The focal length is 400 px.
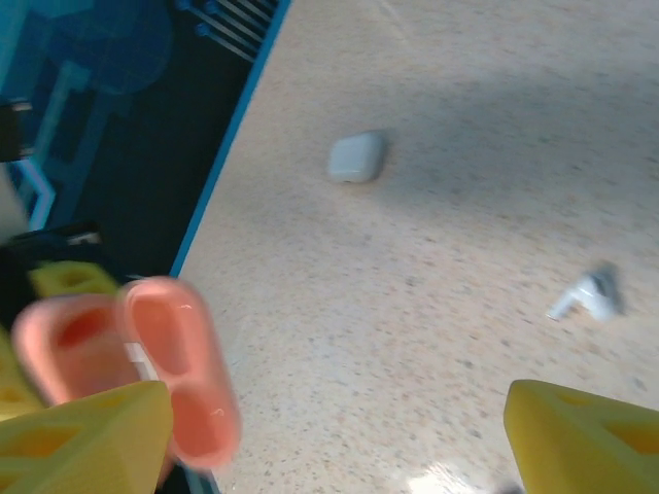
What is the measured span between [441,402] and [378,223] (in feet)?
0.487

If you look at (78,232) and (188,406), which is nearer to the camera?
(188,406)

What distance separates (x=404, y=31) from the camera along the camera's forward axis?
0.381 m

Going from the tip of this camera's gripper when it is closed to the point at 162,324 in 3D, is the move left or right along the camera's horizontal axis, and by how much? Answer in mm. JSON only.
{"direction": "left", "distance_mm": 46}

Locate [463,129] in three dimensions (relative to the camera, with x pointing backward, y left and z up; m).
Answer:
(-0.293, -0.097, 0.089)

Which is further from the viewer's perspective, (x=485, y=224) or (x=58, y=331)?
(x=485, y=224)

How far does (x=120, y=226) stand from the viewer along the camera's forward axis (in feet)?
2.216

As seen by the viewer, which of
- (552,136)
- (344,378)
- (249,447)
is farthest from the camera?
(249,447)

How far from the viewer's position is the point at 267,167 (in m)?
0.526

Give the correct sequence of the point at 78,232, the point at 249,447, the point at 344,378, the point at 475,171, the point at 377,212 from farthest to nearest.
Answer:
the point at 249,447
the point at 377,212
the point at 344,378
the point at 475,171
the point at 78,232

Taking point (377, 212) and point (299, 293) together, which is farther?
point (299, 293)

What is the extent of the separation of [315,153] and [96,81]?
15.46 inches

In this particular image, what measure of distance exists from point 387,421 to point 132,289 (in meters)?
0.218

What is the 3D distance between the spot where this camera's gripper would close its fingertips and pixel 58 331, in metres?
0.080

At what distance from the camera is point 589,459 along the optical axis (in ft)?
0.210

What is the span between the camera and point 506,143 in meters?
0.263

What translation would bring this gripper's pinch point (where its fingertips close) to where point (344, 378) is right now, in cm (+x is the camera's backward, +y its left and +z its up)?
(-22.3, -0.9, -6.5)

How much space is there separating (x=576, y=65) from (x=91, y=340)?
11.25 inches

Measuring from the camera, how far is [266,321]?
42.5 cm

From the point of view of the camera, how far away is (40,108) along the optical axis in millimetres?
570

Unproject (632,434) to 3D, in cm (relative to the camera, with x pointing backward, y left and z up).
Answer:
(-7.0, -5.3, -3.2)

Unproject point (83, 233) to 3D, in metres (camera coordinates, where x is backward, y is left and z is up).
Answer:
(-0.176, 0.109, 0.008)

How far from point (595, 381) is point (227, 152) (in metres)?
0.617

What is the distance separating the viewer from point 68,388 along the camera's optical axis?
0.107 metres

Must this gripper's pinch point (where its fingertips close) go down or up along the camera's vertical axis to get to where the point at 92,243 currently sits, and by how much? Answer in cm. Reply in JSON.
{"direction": "up", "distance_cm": 3.8}

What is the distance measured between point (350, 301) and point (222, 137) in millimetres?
495

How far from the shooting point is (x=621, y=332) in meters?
0.187
